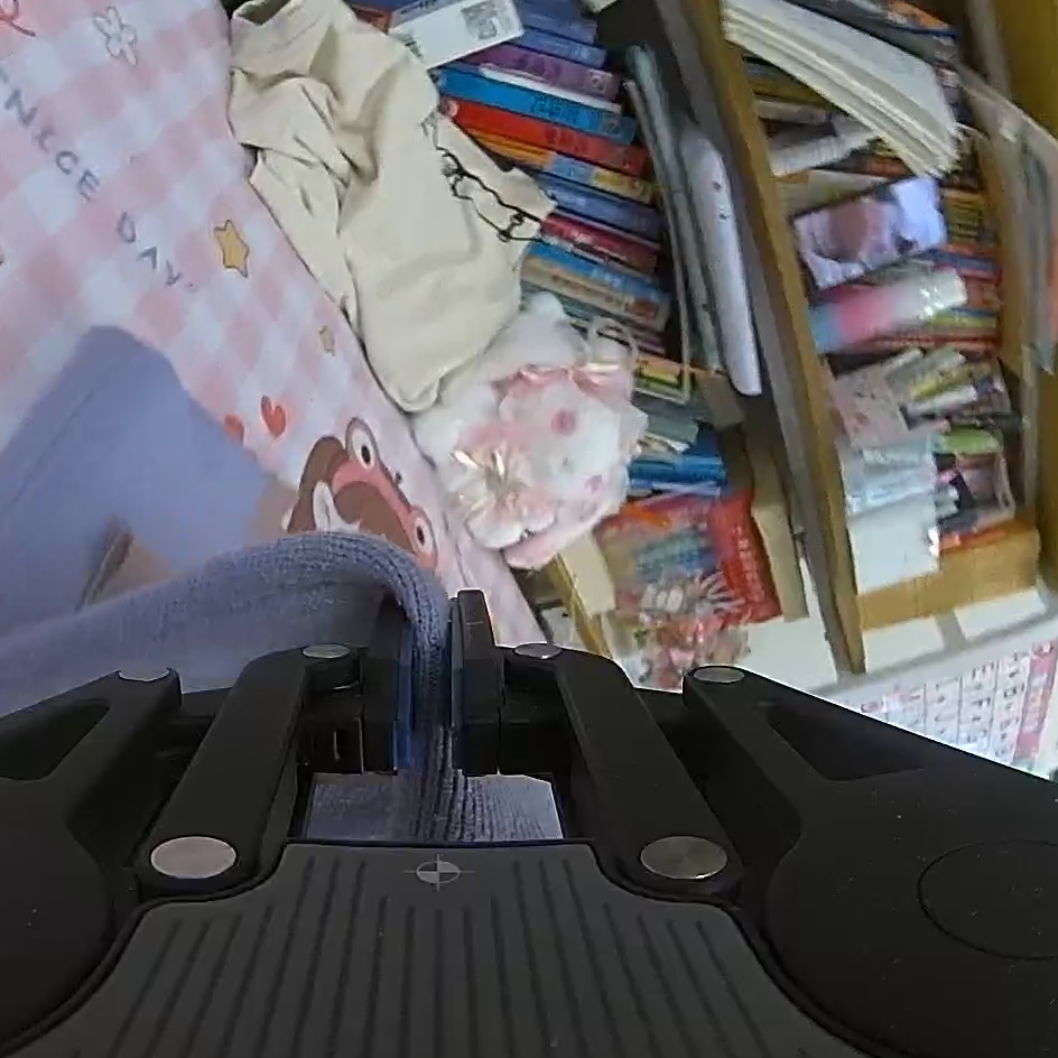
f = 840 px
Sweeping across the image from its right edge, which of the knit or the pink plush would the gripper draw level with first?
the pink plush

If the pink plush is handed over to where the knit sits, which way does it travel in the image, left or right?
left

